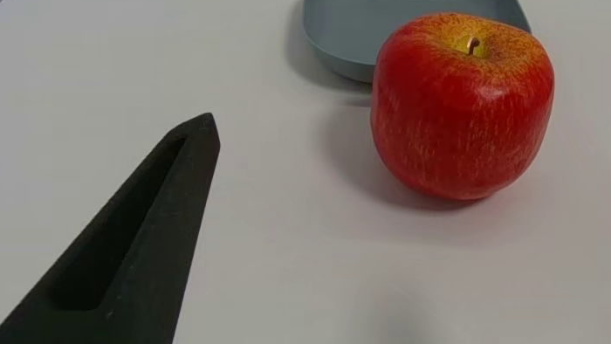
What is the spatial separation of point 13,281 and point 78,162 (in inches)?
2.64

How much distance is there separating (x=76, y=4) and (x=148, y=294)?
36.1 cm

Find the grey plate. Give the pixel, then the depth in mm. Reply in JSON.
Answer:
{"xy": [387, 1], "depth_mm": 383}

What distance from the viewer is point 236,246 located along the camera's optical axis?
24.0 cm

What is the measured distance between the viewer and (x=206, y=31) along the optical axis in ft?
1.215

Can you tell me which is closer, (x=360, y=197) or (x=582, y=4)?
(x=360, y=197)

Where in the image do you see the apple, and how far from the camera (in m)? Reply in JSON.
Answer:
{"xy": [463, 104], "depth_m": 0.205}

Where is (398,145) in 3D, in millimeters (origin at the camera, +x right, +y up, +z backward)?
(38, 11, -228)

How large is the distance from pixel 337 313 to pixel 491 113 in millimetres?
95

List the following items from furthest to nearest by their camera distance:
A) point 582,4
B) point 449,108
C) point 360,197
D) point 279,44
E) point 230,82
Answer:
point 582,4 → point 279,44 → point 230,82 → point 360,197 → point 449,108

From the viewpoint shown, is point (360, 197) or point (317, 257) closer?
point (317, 257)

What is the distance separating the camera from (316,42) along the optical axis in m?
0.341

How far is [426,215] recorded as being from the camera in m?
0.246

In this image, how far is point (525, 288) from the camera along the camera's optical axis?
21.4 cm

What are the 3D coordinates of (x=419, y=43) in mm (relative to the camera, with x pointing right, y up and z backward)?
(46, 52, -221)

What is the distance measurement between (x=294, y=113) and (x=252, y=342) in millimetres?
133

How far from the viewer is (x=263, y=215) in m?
0.253

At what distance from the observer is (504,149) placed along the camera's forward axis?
0.697 ft

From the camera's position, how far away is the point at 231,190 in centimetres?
26.5
